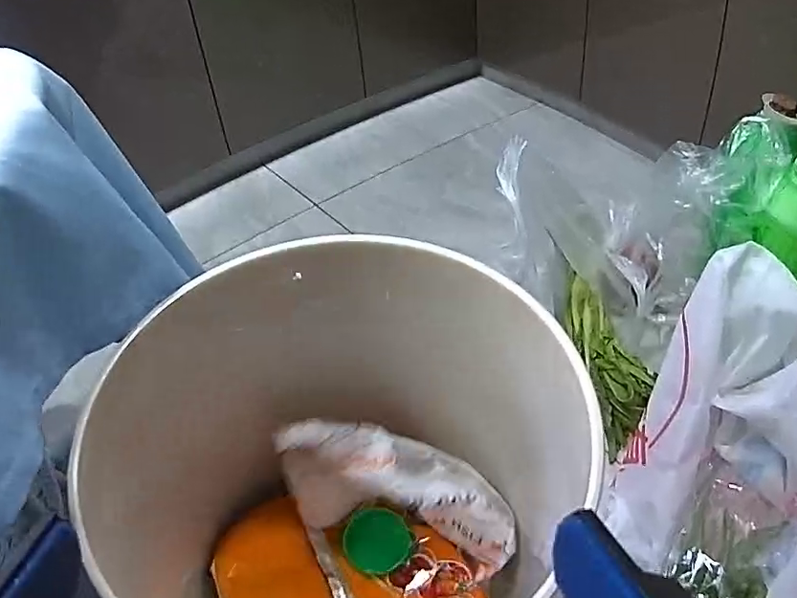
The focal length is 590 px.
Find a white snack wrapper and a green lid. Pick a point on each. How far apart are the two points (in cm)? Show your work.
White snack wrapper: pixel (413, 471), depth ≈ 29.7 cm
Green lid: pixel (377, 540), depth ≈ 31.0 cm
Gap across the image ≈ 4.5 cm
Depth gap = 31.0 - 29.7 = 1.3 cm
Straight-line distance = √(gap across the image² + depth gap²) = √(4.5² + 1.3²) = 4.7 cm
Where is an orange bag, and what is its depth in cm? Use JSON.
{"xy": [309, 595], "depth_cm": 28.5}
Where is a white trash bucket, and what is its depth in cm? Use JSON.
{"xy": [145, 384], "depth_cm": 24.9}
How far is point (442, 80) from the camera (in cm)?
128.5
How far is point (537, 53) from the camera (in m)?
1.13
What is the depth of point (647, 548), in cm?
55.5
